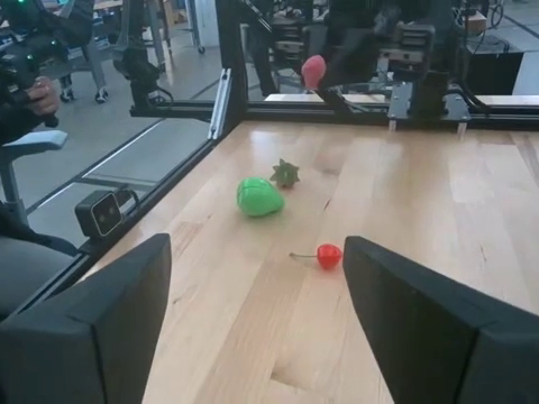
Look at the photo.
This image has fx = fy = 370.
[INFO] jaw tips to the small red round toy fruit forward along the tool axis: 9 inches.
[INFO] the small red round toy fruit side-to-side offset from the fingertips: Right by 4 inches.
